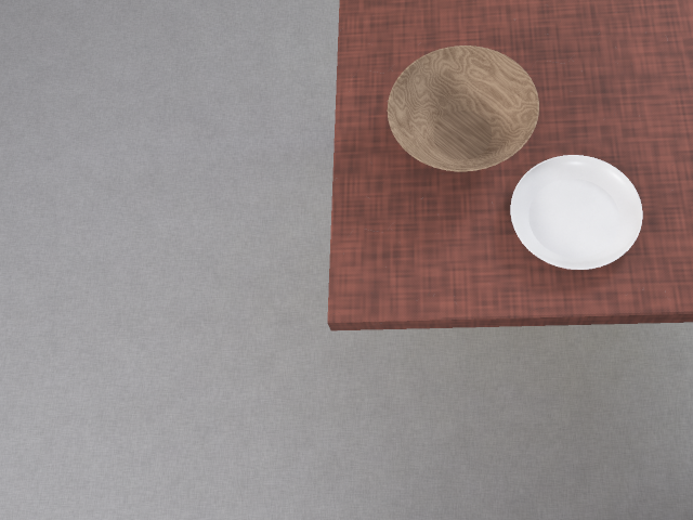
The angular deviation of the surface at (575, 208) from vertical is 90 deg.
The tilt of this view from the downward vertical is 26 deg.
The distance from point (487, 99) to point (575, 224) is 18.4 centimeters.
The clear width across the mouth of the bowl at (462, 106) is 16.4 centimeters.
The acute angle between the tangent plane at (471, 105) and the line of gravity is 45 deg.
